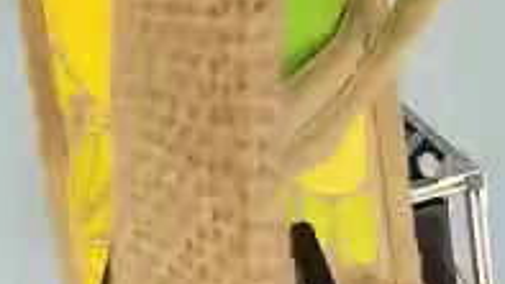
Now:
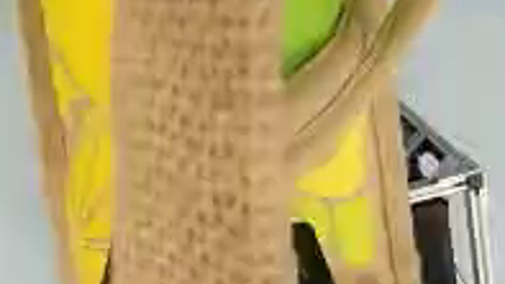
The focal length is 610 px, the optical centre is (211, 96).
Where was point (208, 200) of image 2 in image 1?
moved
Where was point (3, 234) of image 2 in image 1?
out of view
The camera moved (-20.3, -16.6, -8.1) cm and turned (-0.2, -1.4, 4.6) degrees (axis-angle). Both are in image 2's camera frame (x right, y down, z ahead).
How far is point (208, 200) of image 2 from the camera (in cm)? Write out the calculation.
In image 1: it moved, so can't triangulate
Depth ≈ 8.8 cm
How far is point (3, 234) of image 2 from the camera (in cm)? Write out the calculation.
In image 1: out of view, so can't triangulate
Depth ≈ 141.3 cm
